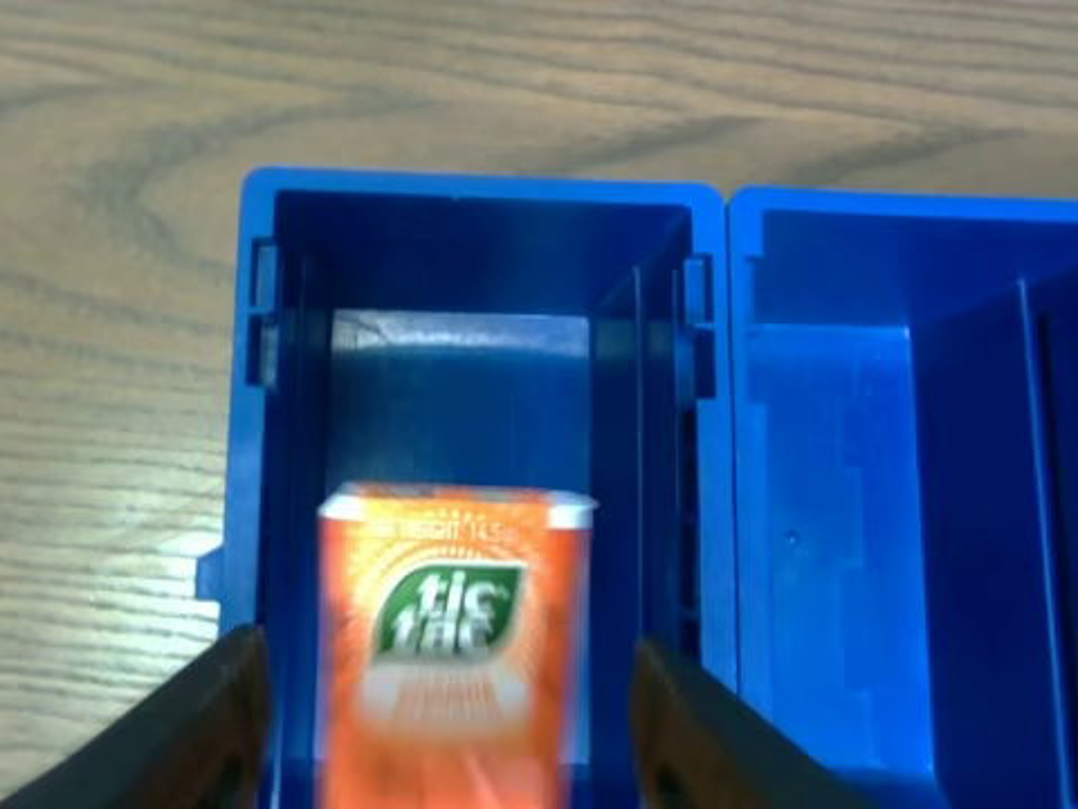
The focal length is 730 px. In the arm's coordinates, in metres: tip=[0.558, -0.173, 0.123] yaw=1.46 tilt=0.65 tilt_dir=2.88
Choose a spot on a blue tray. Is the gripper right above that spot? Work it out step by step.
Blue tray: at (836, 380)
Where the gripper would land: (411, 596)
Error right in the image ≈ 0.128 m
Error up in the image ≈ 0.068 m
Image right, in the arm's axes = (cos(yaw), sin(yaw)) = (cos(1.46), sin(1.46)) = (0.111, 0.994)
Image up, in the arm's axes = (-sin(yaw), cos(yaw)) = (-0.994, 0.111)
Move = error right × image right + error up × image up = 0.128 × (0.111, 0.994) + 0.068 × (-0.994, 0.111) = (-0.053, 0.135) m
Goal = tip + move = (0.558, -0.173) + (-0.053, 0.135) = (0.505, -0.038) m
Length of the move = √((-0.053)² + 0.135²) = 0.145 m
Lined up (within 0.02 m)? 0.145 ≥ 0.02, so no
